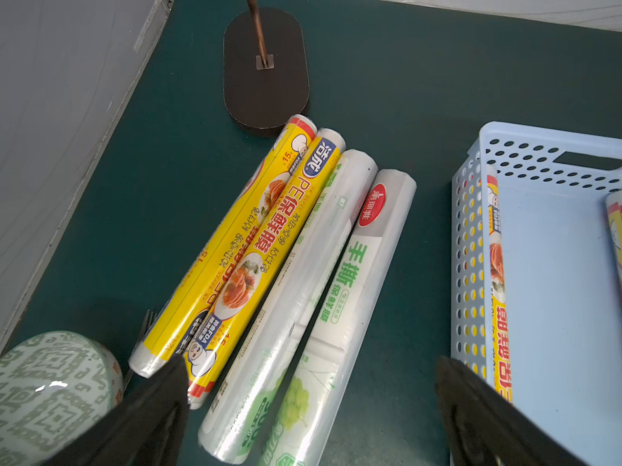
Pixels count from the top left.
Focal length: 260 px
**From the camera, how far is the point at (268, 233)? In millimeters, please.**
Approximately 278 mm

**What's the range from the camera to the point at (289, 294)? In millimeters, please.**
Approximately 254 mm

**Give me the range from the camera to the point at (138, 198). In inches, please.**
Approximately 13.3 in

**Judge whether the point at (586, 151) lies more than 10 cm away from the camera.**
Yes

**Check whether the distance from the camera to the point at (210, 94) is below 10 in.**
No

